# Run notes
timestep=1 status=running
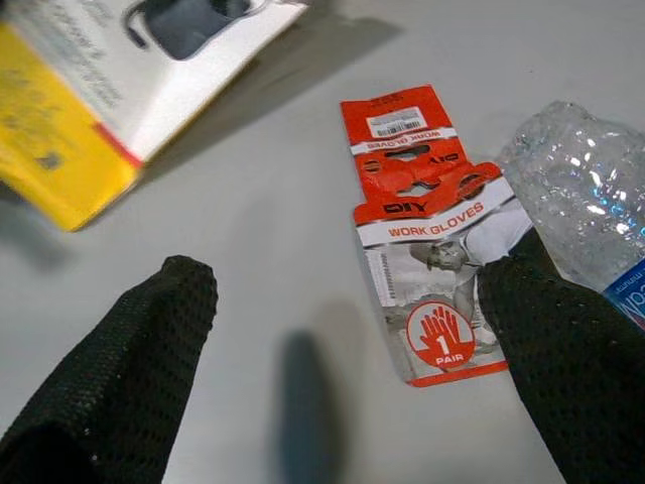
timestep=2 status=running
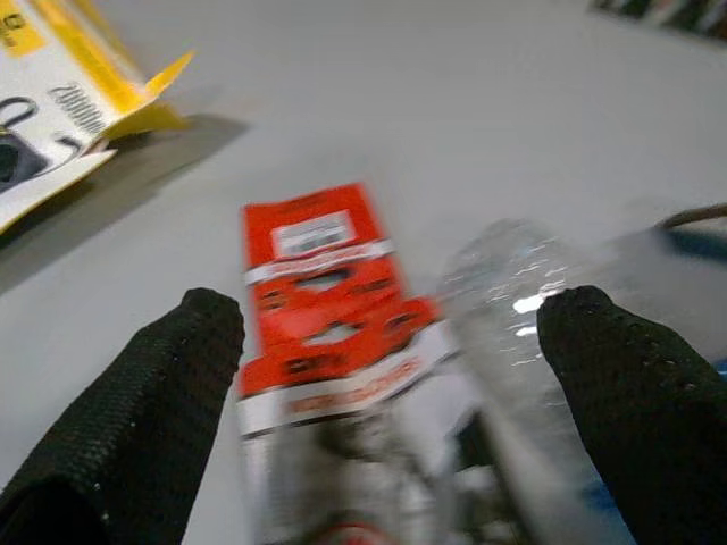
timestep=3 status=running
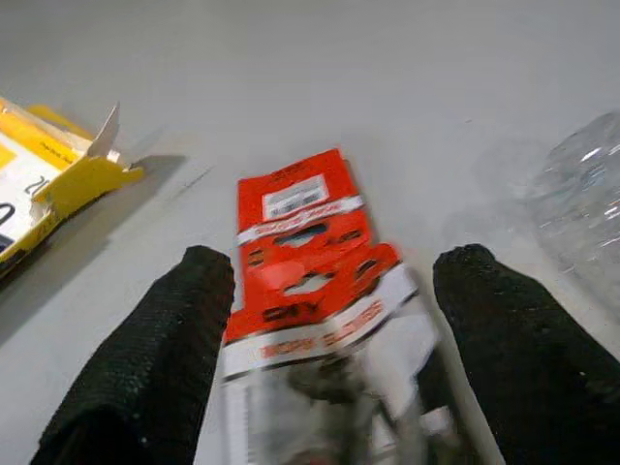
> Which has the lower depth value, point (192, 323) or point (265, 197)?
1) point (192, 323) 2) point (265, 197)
1)
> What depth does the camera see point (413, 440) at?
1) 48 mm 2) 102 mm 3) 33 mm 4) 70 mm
2)
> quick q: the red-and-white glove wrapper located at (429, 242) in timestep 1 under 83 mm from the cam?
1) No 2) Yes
1)
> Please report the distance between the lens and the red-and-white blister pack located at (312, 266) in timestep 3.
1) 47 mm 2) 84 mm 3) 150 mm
3)
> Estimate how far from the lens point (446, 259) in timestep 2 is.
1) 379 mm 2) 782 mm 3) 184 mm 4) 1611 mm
3)
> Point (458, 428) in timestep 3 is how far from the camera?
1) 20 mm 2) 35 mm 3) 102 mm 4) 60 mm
3)
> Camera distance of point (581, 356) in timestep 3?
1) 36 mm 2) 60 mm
2)
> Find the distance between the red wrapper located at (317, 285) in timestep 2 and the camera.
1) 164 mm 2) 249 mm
1)
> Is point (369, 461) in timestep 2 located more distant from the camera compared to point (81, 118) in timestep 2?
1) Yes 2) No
2)
